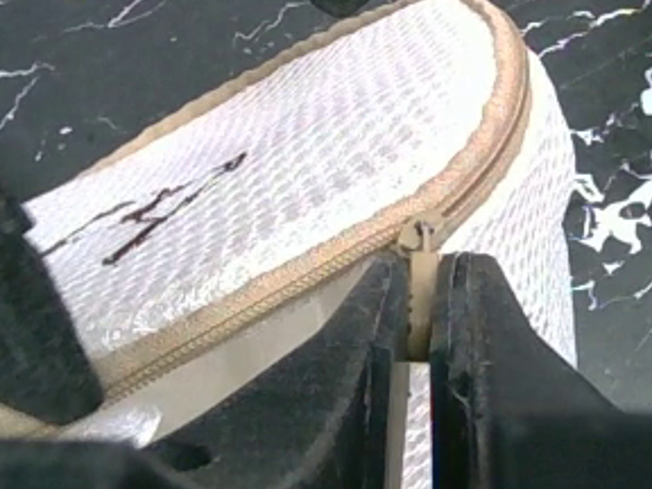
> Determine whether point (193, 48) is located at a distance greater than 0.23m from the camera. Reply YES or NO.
YES
